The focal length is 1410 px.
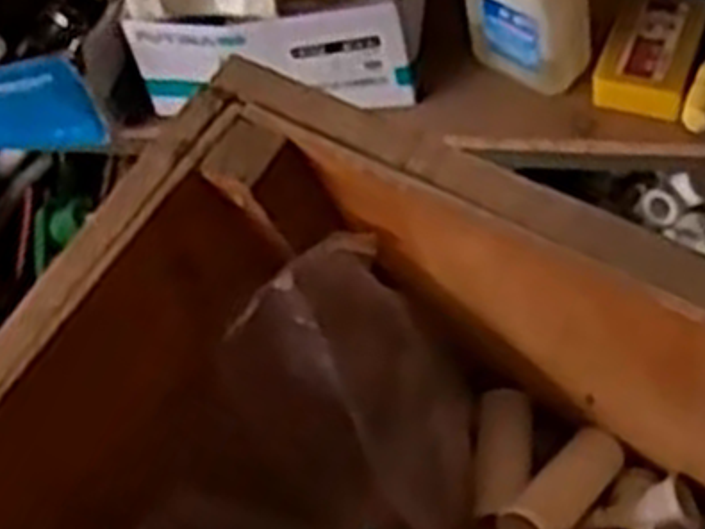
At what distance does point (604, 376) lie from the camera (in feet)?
1.599

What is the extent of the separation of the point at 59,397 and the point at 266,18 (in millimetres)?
571

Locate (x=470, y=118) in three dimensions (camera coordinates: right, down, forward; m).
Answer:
(0.088, -0.108, 1.041)

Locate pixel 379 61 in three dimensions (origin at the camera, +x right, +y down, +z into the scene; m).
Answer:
(0.020, -0.144, 1.007)

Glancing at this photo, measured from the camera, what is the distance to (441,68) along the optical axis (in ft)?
3.450

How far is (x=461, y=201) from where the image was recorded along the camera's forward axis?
0.421m

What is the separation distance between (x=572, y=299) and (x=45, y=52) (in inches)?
27.43

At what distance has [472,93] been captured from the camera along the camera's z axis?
3.447 ft

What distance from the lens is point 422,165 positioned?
431 mm

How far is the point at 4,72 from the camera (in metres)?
1.004

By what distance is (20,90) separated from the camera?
100.8cm

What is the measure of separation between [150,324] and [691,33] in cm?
66.1

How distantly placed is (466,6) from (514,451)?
21.71 inches

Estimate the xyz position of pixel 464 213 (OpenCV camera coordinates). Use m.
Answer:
(0.034, -0.015, 0.421)

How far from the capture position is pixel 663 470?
52.8 cm

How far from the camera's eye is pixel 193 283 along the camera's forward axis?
473mm

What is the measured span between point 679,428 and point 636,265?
10.7cm

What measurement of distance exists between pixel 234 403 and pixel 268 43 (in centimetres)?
54.2
